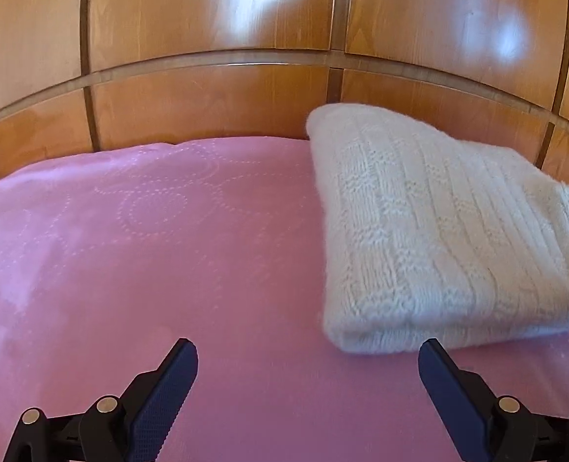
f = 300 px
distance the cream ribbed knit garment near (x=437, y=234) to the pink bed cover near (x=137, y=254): 201 millimeters
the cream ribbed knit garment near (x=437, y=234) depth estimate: 142 millimeters
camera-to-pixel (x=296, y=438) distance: 108 millimeters
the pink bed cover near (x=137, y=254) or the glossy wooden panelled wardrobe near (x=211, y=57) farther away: the glossy wooden panelled wardrobe
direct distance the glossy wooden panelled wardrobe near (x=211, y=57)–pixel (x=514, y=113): 463 millimeters
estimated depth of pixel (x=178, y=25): 321 millimeters
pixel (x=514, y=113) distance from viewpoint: 355 millimeters
